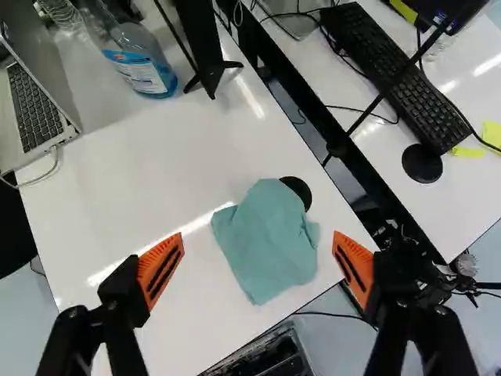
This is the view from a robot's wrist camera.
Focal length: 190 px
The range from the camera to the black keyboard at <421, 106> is 40.1 cm.
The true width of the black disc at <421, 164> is 9.1 cm.
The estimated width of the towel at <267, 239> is 16.9 cm.
